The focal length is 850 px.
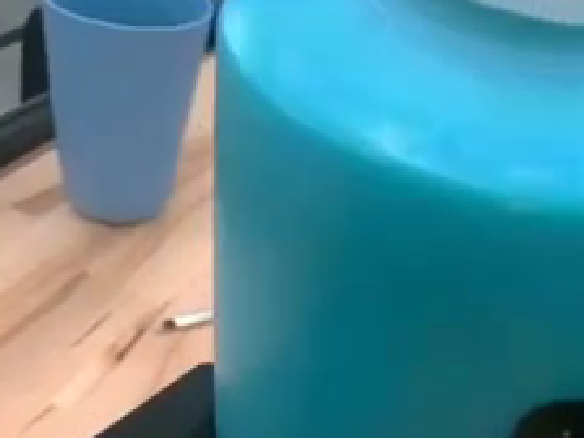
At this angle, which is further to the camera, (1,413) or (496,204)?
(1,413)

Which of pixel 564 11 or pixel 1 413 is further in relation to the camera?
pixel 1 413

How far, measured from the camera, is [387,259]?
0.056m

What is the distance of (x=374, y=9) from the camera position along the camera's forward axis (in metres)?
0.061

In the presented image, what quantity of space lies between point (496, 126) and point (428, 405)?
0.070 ft

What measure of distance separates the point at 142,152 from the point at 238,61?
40.6 cm

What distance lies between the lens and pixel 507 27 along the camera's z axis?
0.056 meters

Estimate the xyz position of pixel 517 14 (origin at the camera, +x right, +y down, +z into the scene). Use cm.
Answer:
(1.5, -1.3, 5.5)

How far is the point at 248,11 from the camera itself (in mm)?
63

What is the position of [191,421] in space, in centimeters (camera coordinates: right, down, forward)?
(-1.0, 2.0, 8.5)

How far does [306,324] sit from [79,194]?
43.2cm

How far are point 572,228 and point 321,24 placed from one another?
2.3 centimetres

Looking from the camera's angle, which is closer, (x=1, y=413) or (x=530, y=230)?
(x=530, y=230)

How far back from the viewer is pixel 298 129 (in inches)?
2.23

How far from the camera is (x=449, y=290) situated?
0.182 feet

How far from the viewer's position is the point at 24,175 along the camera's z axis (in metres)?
0.514

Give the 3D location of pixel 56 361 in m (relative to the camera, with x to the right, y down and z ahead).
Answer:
(-0.106, 0.065, 0.388)

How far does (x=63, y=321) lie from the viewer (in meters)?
0.411

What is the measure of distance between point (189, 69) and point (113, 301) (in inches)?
4.91

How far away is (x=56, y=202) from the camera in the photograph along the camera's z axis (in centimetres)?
49.6
